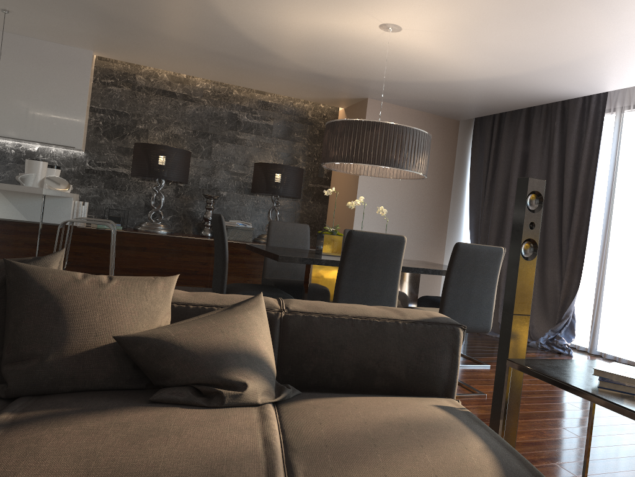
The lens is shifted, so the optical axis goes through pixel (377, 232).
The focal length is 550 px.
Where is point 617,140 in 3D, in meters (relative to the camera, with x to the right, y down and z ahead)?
(2.41, -0.92, 5.46)

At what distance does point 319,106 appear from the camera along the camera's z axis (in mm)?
7090

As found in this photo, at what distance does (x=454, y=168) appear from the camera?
698cm

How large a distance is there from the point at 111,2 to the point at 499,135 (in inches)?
172

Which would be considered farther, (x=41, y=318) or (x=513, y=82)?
(x=513, y=82)

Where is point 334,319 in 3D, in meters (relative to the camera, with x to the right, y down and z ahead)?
(-0.15, 0.31, 1.95)

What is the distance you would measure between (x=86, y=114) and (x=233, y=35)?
2170 millimetres

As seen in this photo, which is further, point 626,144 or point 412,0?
point 626,144

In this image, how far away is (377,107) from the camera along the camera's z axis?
6391 mm

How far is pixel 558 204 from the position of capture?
580 centimetres

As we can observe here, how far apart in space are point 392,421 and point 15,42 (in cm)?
583

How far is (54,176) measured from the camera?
550 cm

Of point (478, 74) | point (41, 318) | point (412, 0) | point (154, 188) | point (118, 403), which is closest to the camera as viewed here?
point (118, 403)

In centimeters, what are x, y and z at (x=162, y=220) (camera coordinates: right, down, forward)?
(-239, -14, 604)

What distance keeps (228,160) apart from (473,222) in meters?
3.16

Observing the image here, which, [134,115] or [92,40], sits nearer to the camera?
[92,40]

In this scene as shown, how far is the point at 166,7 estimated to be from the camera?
13.8 ft

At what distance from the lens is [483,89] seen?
5428 millimetres

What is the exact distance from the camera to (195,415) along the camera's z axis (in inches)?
54.4

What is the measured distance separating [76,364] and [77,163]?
5241mm

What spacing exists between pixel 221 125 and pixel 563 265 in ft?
14.0

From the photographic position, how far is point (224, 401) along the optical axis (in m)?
1.46

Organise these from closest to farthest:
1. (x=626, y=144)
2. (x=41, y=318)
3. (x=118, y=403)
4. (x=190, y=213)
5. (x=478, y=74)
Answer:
1. (x=118, y=403)
2. (x=41, y=318)
3. (x=478, y=74)
4. (x=626, y=144)
5. (x=190, y=213)
